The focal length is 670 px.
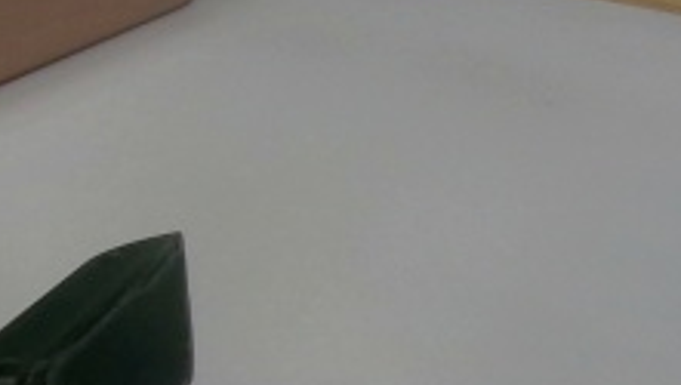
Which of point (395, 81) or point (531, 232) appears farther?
point (395, 81)

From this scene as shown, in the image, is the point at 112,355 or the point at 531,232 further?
the point at 531,232

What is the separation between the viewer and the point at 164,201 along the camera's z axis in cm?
31.2

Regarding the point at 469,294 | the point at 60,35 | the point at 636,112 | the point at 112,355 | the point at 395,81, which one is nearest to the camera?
the point at 112,355

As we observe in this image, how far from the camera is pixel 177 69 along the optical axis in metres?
0.429

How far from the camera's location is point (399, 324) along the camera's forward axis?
23.3 centimetres

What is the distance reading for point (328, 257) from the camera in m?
0.266

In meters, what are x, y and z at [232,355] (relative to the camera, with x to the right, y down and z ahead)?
(-0.036, 0.056, 0.231)

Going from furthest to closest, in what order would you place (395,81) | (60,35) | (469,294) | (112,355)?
(60,35) > (395,81) > (469,294) > (112,355)

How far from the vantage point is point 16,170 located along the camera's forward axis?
1.145 feet

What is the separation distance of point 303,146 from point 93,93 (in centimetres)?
14.9

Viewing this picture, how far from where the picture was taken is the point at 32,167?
0.351 meters

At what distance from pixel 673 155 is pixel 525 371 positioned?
0.479ft

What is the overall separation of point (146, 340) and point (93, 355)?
0.035 feet

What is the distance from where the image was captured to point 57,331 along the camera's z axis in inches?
2.76

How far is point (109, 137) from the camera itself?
0.368 m

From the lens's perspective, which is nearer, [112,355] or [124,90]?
[112,355]

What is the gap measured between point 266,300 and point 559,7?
0.309m

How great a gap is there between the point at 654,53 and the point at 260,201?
244 mm

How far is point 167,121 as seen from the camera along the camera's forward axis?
1.226ft

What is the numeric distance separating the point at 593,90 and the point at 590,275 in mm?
145

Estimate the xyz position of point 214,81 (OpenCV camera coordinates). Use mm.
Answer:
(-73, -65, 408)

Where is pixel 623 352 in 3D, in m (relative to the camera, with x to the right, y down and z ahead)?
(0.093, 0.053, 0.209)
